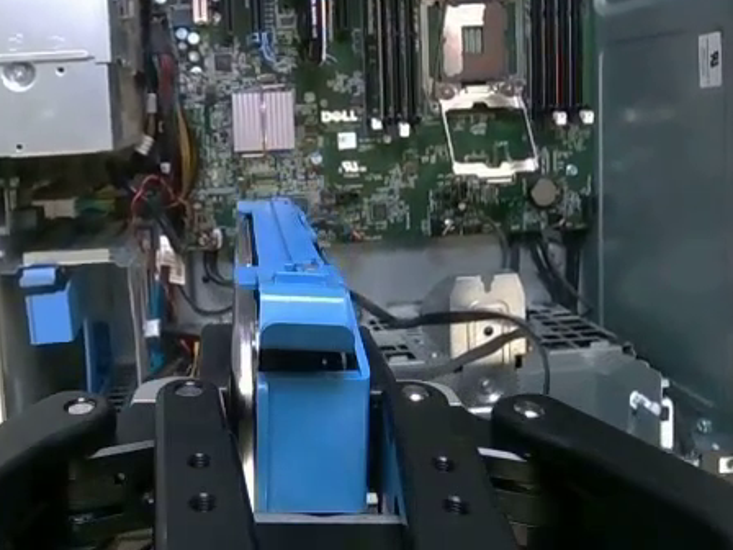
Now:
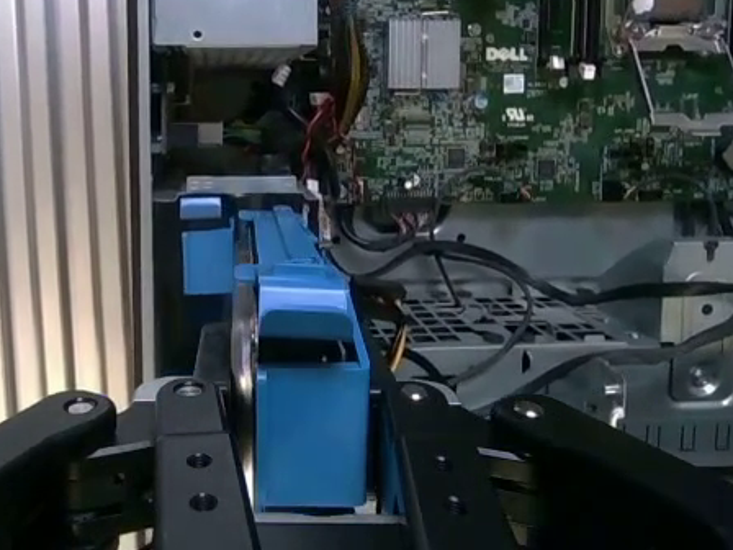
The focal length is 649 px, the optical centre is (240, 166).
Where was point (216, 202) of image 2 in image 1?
[51, 271]
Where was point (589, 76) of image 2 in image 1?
[405, 133]
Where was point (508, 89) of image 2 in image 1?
[342, 145]
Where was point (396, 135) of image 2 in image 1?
[248, 189]
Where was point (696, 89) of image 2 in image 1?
[505, 137]
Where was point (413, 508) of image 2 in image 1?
on the gripper
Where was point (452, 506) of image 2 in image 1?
on the gripper
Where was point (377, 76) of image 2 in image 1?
[228, 141]
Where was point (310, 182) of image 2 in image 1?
[161, 238]
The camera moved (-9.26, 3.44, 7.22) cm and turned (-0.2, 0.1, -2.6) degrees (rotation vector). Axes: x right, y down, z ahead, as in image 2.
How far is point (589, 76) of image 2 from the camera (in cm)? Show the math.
Match in image 1: (405, 133)
Lens distortion: small
Without the rotation = (405, 133) rotated by (0.2, -0.1, 2.6) degrees = (405, 138)
Disparity in x = 405 − 589 = -184 px
Pixels from centre = 405 − 240 = 165 px
Depth = (focal length × move right − pixels from centre × move ahead) ÷ disparity = (649 × (-9.26) − 165 × 7.22) ÷ (-184) = (-6009.74 − 1191.3) ÷ (-184) = -7201.04 ÷ (-184) = 39.1 cm
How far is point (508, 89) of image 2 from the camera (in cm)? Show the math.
Match in image 1: (342, 145)
Lens distortion: small
Without the rotation = (342, 145) rotated by (0.2, -0.1, 2.6) degrees = (342, 147)
Disparity in x = 342 − 508 = -166 px
Pixels from centre = 342 − 240 = 102 px
Depth = (focal length × move right − pixels from centre × move ahead) ÷ disparity = (649 × (-9.26) − 102 × 7.22) ÷ (-166) = (-6009.74 − 736.44) ÷ (-166) = -6746.18 ÷ (-166) = 40.6 cm
